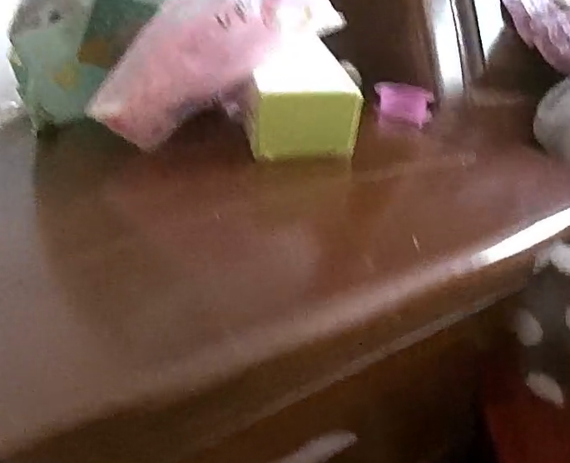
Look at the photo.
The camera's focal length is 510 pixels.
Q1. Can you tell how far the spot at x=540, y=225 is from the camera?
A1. 22.1 centimeters

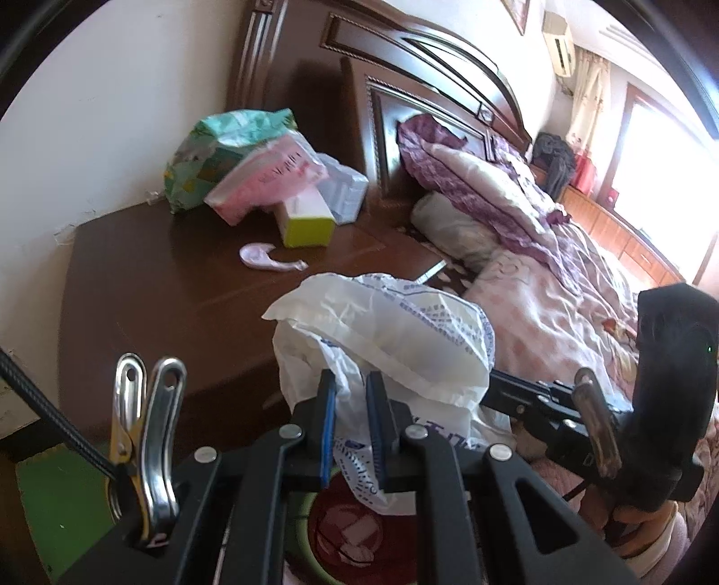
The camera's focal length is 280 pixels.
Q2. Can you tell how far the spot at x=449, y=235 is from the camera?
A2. 49.0 centimeters

